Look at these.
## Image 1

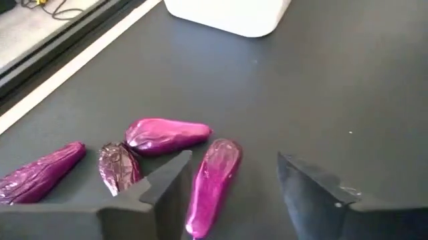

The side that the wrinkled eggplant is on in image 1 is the left.
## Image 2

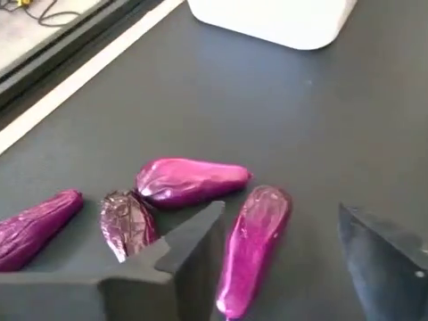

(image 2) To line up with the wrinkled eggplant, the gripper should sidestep left.
